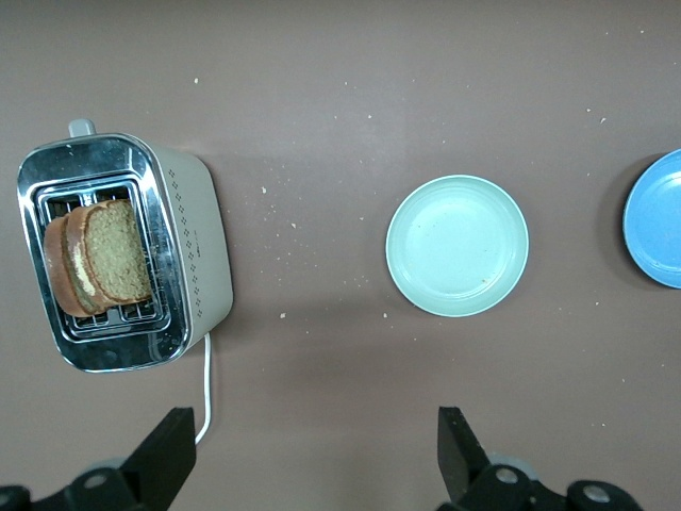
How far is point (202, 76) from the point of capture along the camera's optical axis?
0.568m

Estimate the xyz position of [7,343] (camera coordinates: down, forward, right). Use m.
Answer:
(0.128, 0.626, -0.515)

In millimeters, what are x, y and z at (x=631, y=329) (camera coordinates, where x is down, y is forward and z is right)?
(102, 602, 423)

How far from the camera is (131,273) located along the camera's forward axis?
43.1 centimetres

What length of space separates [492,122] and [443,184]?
11.0 cm

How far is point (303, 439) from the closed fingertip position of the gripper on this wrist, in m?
0.521

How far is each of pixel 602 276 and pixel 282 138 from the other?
1.641 ft

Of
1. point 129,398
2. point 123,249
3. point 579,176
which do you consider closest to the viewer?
point 123,249

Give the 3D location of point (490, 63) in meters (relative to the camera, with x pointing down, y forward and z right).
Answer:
(-0.268, 0.558, 0.199)

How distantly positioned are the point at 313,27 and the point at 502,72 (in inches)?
10.46

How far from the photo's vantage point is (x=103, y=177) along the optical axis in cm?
41.2

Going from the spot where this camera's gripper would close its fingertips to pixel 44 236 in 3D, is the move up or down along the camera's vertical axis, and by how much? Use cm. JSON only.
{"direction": "up", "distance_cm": 8.4}

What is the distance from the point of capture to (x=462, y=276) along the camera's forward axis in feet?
1.934

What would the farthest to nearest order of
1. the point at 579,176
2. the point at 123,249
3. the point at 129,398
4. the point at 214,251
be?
the point at 129,398
the point at 579,176
the point at 214,251
the point at 123,249

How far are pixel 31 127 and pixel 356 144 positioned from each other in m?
0.464

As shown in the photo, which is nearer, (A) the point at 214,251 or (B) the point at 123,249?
(B) the point at 123,249

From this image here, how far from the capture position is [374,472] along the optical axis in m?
0.640

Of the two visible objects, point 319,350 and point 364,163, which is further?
point 319,350

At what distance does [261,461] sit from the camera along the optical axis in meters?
0.642

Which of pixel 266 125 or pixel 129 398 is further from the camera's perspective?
pixel 129 398

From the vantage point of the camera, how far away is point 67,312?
15.69 inches

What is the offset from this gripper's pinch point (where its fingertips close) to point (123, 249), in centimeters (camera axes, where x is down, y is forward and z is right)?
(-7.3, 26.0, -21.7)

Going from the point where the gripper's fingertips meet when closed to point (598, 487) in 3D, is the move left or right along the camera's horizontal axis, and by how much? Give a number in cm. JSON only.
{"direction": "right", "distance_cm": 7.0}

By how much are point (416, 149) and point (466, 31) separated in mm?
169

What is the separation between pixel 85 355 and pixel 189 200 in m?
0.201

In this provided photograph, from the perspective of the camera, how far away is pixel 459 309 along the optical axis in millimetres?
589

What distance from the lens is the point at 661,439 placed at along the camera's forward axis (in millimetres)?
623
